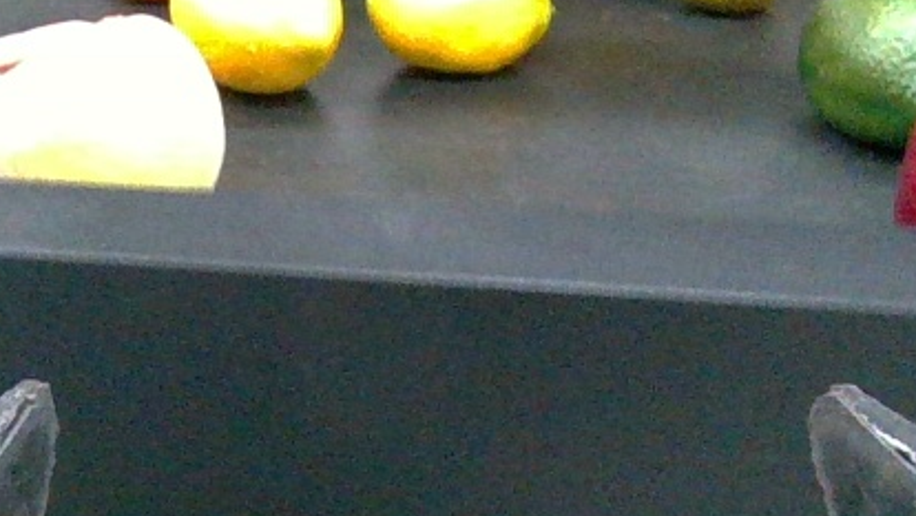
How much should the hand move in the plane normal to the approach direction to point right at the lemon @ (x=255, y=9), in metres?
Shift 0.048 m left and 0.034 m down.

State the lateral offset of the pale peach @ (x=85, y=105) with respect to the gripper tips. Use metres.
From here, 0.077 m left.

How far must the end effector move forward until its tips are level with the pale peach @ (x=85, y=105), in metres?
Roughly 0.133 m.

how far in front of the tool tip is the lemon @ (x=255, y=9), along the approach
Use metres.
0.270 m from the fingertips.

